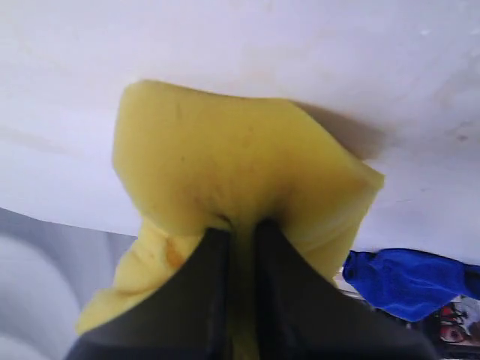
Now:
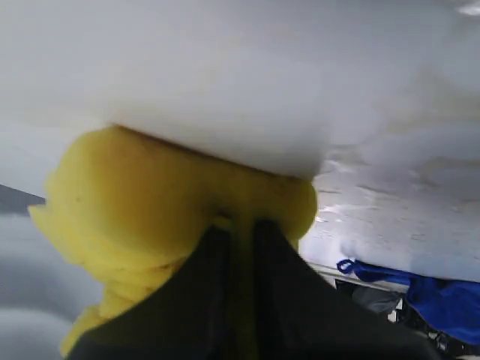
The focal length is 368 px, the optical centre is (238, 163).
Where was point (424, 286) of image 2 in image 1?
[358, 260]
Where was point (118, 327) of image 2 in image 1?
on the gripper
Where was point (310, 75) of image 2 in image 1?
out of view
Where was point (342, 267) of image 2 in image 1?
hidden
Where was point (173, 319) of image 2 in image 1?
on the gripper
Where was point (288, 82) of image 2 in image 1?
out of view
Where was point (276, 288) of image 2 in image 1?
on the gripper
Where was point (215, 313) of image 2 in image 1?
on the gripper
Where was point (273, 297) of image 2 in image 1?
on the gripper
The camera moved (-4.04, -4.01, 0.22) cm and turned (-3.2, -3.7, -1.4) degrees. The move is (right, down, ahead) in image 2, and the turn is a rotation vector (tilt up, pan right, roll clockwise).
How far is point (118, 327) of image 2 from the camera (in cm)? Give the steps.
In image 1: it moves with the camera, so can't triangulate
Depth ≈ 5.8 cm
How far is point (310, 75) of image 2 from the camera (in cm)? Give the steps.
In image 1: out of view, so can't triangulate
Depth ≈ 6.1 cm
